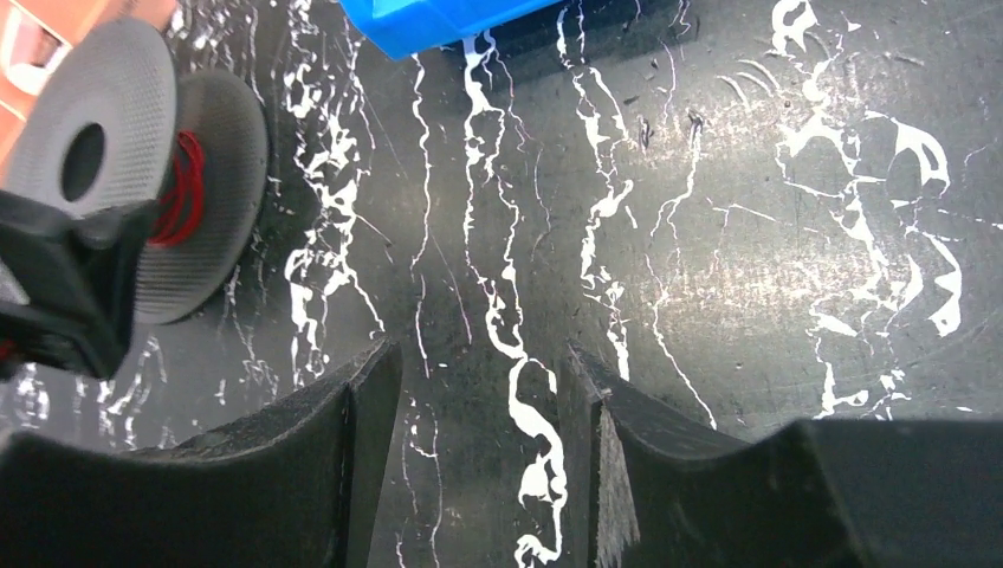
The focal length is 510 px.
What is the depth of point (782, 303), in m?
0.198
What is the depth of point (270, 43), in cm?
37.0
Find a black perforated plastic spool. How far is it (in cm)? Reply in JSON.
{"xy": [186, 271], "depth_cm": 36.6}
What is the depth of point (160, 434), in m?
0.351
